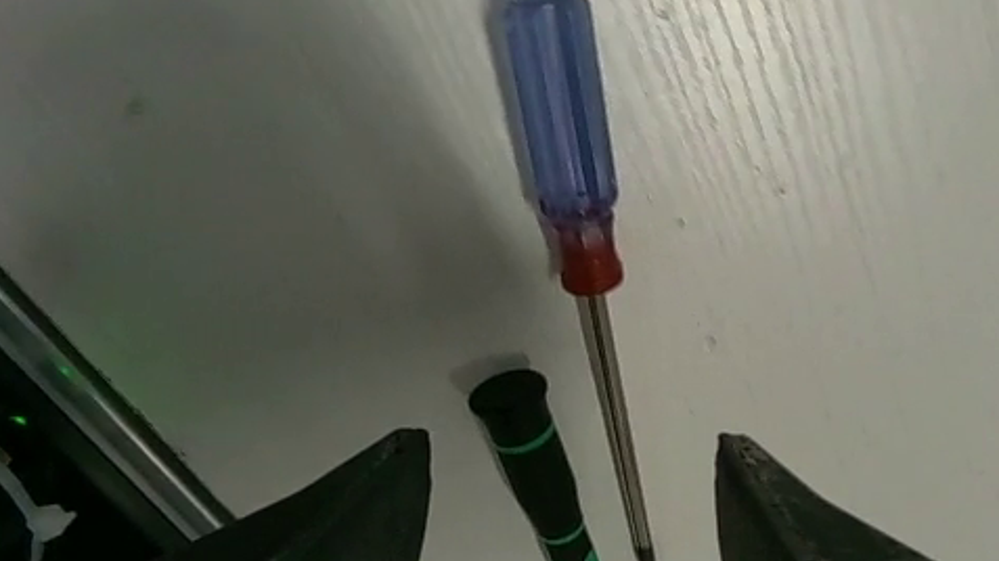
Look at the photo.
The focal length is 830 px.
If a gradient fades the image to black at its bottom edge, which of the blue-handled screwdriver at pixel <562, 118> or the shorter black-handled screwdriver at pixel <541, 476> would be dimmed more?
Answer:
the shorter black-handled screwdriver
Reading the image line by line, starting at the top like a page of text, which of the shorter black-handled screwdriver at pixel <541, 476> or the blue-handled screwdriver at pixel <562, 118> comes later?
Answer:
the shorter black-handled screwdriver
